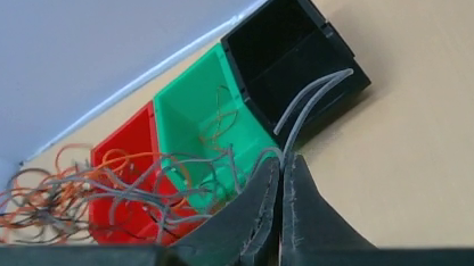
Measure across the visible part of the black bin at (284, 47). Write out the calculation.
Actual size ≈ 12.2 cm
Opposite edges: (244, 102), (334, 29)
Apparent size = √((334 - 244)² + (102 - 29)²) = 116 px
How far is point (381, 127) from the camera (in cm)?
45.8
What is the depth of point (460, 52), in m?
0.451
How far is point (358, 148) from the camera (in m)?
0.460
